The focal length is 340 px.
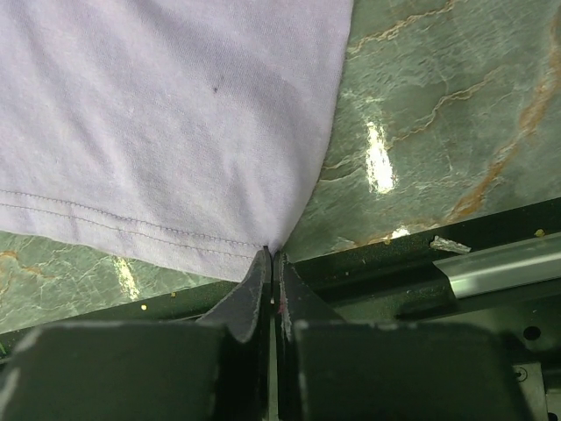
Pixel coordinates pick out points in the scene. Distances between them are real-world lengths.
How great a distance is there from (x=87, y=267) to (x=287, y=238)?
0.330 feet

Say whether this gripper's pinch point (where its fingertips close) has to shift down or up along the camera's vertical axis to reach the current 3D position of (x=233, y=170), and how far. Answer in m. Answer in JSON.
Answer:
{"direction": "up", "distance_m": 0.038}

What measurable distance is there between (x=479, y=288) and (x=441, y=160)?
0.057 metres

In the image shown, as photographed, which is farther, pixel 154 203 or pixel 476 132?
pixel 154 203

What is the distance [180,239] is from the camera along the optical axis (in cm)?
15.5

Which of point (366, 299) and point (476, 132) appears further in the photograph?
point (366, 299)

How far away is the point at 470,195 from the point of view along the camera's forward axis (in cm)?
13.6

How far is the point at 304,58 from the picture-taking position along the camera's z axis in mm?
133

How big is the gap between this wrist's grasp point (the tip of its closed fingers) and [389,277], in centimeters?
5.2

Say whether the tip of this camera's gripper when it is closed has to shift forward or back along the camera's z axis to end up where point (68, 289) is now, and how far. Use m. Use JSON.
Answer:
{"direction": "forward", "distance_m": 0.022}

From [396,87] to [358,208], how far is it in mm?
50

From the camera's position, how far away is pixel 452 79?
12.8cm

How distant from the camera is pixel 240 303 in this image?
0.090 metres

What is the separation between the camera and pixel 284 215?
14.5cm

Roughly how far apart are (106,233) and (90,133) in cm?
4.6

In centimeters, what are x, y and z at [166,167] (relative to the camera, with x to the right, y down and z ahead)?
(-4.9, -1.9, 14.9)

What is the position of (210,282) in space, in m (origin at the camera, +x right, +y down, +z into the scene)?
(-0.032, 0.033, 0.160)

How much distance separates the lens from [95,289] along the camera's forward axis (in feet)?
0.554

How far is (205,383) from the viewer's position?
3.1 cm

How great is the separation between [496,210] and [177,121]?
0.136 m

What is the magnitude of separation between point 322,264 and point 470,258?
6.5cm

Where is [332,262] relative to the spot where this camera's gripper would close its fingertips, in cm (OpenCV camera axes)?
(2.6, 0.2, 0.3)

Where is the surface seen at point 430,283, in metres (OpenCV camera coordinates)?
(0.066, 0.031, 0.147)

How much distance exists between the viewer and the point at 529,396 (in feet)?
0.475
